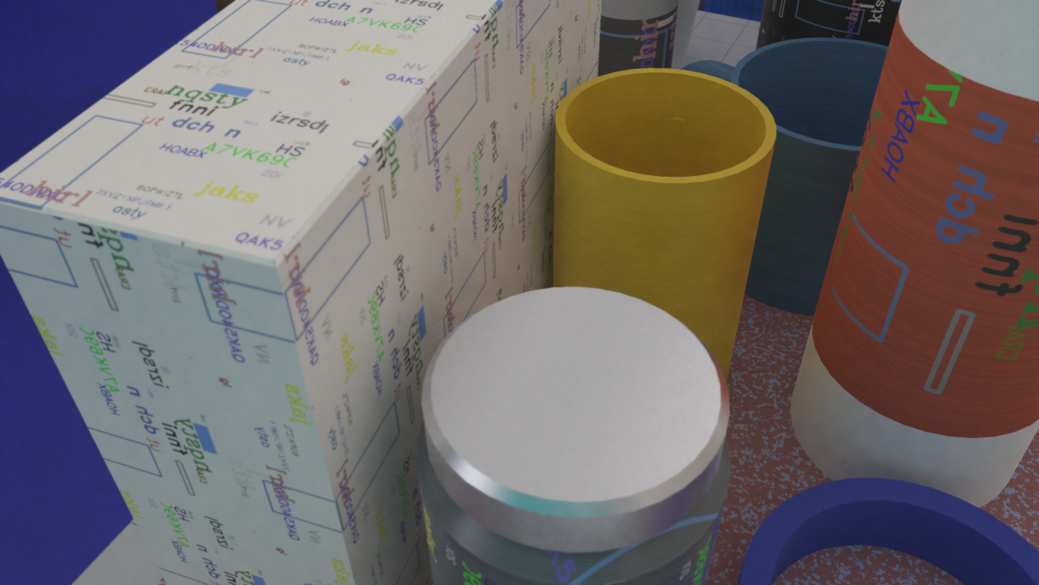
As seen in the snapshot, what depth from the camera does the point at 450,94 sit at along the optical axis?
0.655 feet

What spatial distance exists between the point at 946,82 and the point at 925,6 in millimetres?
19

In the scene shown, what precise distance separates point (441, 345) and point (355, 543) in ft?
0.162

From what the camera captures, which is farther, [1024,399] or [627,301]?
[1024,399]

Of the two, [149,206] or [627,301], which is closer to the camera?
[149,206]

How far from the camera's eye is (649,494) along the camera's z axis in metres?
0.164

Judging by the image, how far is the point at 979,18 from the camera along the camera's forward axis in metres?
0.201

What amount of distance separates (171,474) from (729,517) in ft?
0.582

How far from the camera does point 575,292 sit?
0.204m

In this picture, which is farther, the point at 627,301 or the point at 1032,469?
the point at 1032,469

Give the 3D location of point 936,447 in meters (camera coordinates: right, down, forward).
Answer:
(0.126, 0.047, 0.275)

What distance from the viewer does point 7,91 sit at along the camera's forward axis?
175.2cm

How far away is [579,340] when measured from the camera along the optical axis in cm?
19.2

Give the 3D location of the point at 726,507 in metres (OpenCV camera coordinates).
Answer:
(0.069, 0.071, 0.301)

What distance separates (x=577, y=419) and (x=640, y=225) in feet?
0.340

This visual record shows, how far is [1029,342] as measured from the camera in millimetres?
244

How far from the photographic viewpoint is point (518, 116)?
0.821 ft
